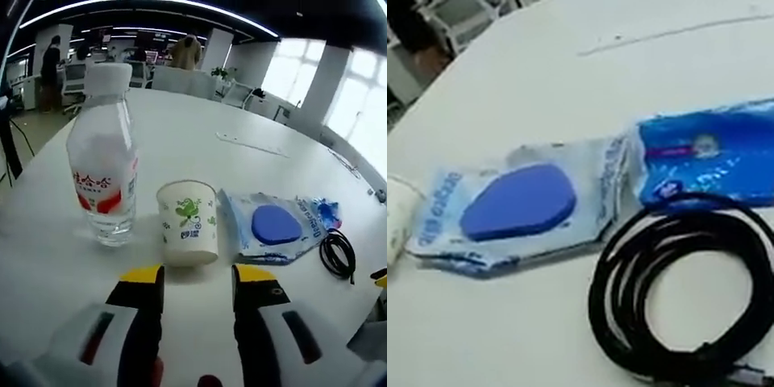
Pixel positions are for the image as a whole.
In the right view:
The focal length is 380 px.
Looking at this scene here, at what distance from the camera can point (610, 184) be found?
0.255m

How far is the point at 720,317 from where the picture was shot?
18.0 cm

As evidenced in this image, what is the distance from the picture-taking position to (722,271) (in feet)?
0.656

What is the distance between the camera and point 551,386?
19.2 cm

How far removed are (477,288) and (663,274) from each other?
0.141 meters

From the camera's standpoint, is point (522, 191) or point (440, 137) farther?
point (440, 137)

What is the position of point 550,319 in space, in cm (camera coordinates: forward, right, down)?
(22.6, -1.9, 7.8)

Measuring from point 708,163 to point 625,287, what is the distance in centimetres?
10.7

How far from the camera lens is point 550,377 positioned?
19.6cm

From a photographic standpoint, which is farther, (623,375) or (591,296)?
(591,296)

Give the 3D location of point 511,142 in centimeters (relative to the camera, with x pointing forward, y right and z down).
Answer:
(41.7, -7.5, -5.7)

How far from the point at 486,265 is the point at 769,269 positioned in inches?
7.86

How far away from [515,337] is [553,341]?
1.14 inches

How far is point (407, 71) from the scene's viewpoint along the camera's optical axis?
3685mm

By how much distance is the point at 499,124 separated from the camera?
470mm

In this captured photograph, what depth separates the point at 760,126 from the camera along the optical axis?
0.239 meters

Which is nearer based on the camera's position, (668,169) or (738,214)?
(738,214)

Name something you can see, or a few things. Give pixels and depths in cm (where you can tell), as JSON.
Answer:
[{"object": "bag", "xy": [519, 208], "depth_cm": 30.4}, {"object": "coiled cable", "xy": [688, 288]}, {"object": "tissue pack", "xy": [733, 150], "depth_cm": 25.0}]
